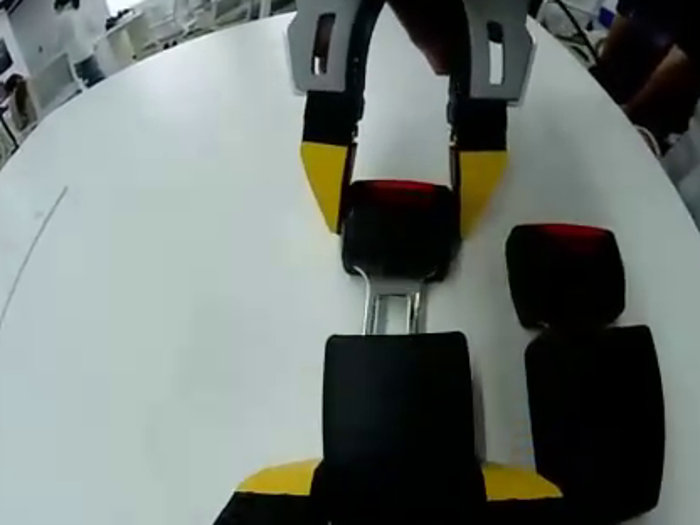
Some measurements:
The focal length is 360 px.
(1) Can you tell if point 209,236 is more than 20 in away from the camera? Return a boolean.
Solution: false
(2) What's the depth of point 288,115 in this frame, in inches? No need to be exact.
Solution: 11 in
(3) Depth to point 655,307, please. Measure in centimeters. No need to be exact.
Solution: 14 cm
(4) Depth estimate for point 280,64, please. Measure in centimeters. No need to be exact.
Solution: 34 cm
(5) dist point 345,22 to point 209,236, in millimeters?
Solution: 141 mm
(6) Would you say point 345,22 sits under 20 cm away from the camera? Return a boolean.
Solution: true
